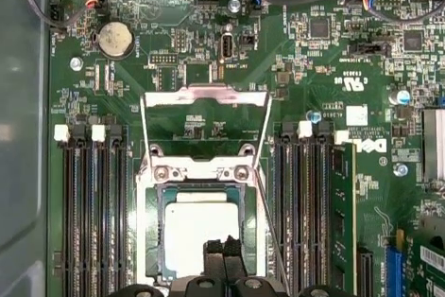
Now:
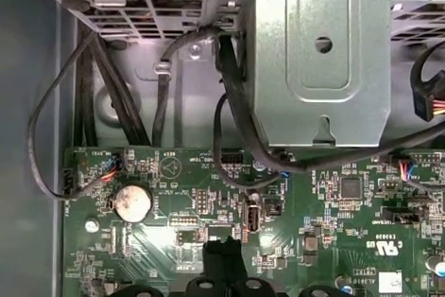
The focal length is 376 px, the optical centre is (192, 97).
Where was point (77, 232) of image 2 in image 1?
[63, 70]
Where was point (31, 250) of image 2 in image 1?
[18, 59]
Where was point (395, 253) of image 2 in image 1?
[361, 88]
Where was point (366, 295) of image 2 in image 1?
[334, 129]
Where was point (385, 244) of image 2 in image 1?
[352, 80]
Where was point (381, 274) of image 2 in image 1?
[348, 108]
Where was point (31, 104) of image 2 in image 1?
out of view
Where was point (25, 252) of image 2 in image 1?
[12, 54]
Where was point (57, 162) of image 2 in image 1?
[43, 0]
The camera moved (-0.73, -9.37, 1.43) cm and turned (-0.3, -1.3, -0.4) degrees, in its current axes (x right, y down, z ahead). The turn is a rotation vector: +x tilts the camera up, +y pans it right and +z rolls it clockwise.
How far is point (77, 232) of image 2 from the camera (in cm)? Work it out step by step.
Match in image 1: (63, 70)
Lens distortion: small
Corrected for the turn = (63, 70) rotated by (0.3, 1.3, 0.4) degrees = (73, 67)
Shift in y = 67 - 232 = -165 px
Pixels from centre = 67 - 97 = -30 px
Depth = (focal length * move down - pixels from centre * move ahead) / shift = (376 * (-9.37) - (-30) * 1.43) / (-165) = (-3523.12 - (-42.9)) / (-165) = -3480.22 / (-165) = 21.1 cm
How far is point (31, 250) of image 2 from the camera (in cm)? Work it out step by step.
Match in image 1: (18, 59)
Lens distortion: small
Corrected for the turn = (18, 59) rotated by (0.3, 1.3, 0.4) degrees = (28, 56)
Shift in y = 56 - 250 = -194 px
Pixels from centre = 56 - 97 = -41 px
Depth = (focal length * move down - pixels from centre * move ahead) / shift = (376 * (-9.37) - (-41) * 1.43) / (-194) = (-3523.12 - (-58.63)) / (-194) = -3464.49 / (-194) = 17.9 cm
